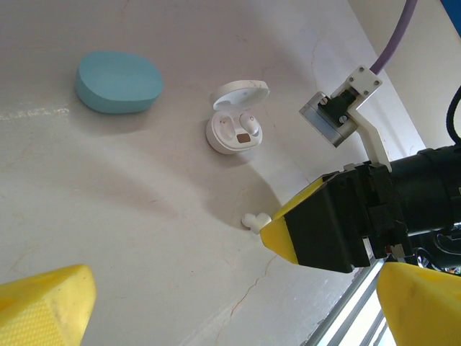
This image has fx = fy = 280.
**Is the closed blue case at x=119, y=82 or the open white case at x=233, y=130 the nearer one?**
the closed blue case

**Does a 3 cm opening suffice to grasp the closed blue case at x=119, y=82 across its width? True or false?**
false

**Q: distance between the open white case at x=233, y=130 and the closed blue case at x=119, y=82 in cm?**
10.3 cm

